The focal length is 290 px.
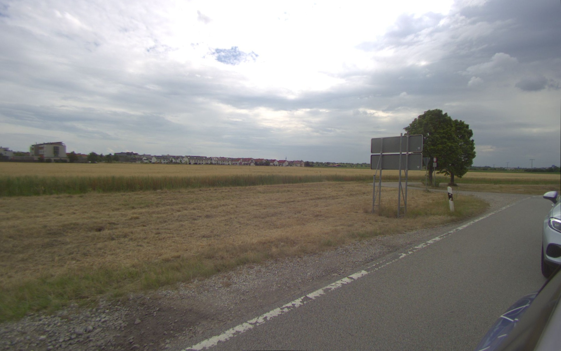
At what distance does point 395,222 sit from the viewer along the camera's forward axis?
874 centimetres

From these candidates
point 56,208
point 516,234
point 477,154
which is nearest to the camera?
point 516,234

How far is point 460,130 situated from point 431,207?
96.1 feet

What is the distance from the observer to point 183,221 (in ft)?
27.8

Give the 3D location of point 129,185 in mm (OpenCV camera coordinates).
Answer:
(-8944, 806, 17620)

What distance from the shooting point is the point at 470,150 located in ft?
114

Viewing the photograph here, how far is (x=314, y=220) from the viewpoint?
9297 mm

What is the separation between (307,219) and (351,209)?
3.23 meters

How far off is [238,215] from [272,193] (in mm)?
6976

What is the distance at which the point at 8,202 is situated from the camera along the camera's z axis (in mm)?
10823

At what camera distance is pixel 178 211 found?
10.6 meters

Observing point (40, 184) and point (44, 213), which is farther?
point (40, 184)

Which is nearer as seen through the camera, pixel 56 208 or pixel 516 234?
pixel 516 234

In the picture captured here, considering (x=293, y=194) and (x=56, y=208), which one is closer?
(x=56, y=208)

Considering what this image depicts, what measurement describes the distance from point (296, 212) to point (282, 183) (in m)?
15.1

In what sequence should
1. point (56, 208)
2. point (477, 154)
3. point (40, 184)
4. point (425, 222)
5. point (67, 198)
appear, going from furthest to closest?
1. point (477, 154)
2. point (40, 184)
3. point (67, 198)
4. point (56, 208)
5. point (425, 222)

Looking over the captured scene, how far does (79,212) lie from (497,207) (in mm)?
16383

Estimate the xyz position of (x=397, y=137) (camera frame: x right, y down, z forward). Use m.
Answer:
(4.64, -1.29, 11.12)

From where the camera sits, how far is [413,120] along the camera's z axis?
106 feet

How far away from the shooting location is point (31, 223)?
25.4ft

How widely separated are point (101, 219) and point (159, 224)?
1.85 metres

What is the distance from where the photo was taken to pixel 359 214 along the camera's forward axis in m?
10.3

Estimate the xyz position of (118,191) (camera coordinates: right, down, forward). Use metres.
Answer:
(-9.14, 1.06, 16.77)
